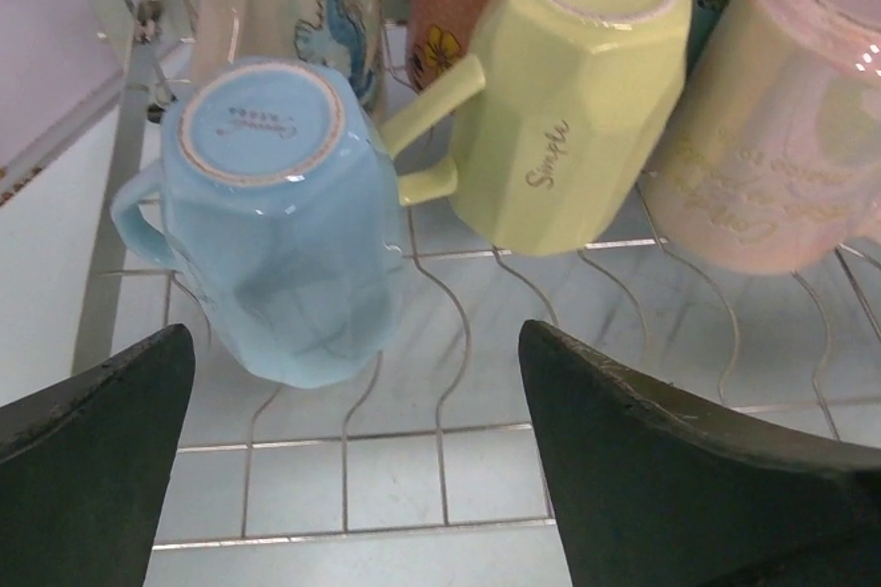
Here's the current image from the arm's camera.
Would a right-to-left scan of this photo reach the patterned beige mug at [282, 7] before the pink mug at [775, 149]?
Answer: No
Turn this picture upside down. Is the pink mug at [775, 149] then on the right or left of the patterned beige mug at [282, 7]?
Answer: Left
